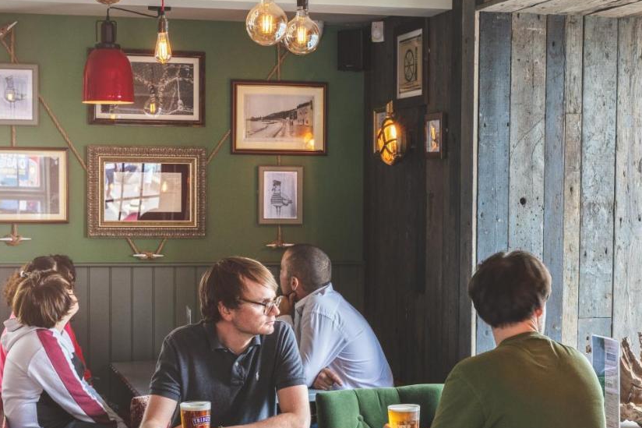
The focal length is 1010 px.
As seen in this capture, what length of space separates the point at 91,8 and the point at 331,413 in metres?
2.69

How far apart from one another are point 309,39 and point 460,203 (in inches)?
47.5

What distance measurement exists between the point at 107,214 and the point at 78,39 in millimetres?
917

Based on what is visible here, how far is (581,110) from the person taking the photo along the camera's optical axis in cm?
407

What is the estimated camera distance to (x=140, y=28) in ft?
17.3

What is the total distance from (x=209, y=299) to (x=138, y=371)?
1.99 meters

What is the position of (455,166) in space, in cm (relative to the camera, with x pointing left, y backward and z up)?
(-56, -426, 20)

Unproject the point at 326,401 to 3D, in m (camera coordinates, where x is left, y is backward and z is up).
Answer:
(-0.02, -3.29, -0.62)

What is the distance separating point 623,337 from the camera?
4.10 meters

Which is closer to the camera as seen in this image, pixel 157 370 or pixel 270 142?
pixel 157 370

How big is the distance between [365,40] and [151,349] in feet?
6.59

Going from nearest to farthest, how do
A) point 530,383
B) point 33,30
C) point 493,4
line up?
point 530,383
point 493,4
point 33,30

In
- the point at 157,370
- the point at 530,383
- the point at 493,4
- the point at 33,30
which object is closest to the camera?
the point at 530,383

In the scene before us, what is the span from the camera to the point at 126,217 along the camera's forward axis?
5283 mm

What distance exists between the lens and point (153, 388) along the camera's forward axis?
9.50ft

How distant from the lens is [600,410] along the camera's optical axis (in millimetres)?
2350

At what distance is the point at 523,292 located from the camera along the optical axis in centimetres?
238

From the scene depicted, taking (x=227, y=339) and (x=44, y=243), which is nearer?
(x=227, y=339)

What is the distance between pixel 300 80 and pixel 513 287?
329 cm

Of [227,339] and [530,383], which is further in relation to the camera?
[227,339]

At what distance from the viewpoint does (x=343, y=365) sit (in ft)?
13.9

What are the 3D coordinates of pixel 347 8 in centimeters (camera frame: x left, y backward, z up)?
(-11, -437, 88)

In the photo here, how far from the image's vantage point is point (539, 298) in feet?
7.87
